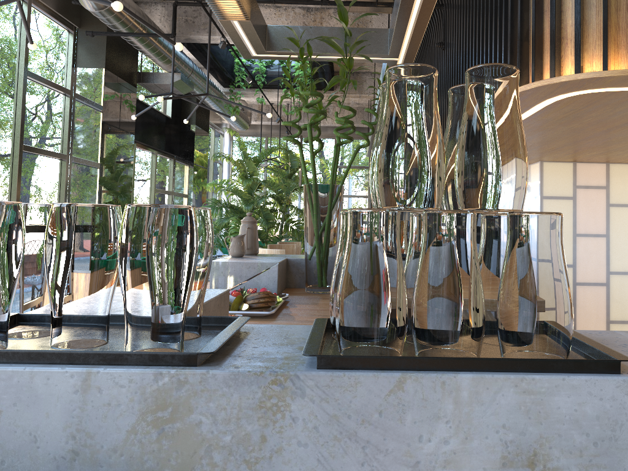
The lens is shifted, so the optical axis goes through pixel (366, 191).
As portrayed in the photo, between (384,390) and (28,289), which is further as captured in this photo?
(28,289)

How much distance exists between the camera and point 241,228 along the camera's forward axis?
2972mm

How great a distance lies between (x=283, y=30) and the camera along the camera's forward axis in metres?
2.98

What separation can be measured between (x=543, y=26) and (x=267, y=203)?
382 inches

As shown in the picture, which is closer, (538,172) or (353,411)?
(353,411)

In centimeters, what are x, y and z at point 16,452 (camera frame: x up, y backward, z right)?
(-32, -67, -43)

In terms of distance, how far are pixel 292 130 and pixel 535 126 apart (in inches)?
478

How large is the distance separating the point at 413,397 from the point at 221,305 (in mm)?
835

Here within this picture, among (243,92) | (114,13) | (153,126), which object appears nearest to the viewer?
(114,13)

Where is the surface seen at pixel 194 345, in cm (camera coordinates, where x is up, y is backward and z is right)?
(-23, -81, -26)

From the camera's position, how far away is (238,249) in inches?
109

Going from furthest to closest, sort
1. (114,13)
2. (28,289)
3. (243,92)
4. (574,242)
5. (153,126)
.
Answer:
1. (243,92)
2. (153,126)
3. (114,13)
4. (574,242)
5. (28,289)

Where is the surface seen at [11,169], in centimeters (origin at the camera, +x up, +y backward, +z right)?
(24, -579, -376)

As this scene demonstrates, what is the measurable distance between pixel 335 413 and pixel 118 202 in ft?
24.6

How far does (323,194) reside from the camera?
256 centimetres

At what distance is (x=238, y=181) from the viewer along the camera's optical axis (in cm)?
1144

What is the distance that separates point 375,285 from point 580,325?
5025mm

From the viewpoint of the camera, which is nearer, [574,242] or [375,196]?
[375,196]

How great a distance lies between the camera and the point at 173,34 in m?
5.71

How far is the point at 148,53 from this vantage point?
7020mm

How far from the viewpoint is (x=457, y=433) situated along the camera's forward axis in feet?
2.25

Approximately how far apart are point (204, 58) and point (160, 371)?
9.00 meters

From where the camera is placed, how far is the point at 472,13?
371cm
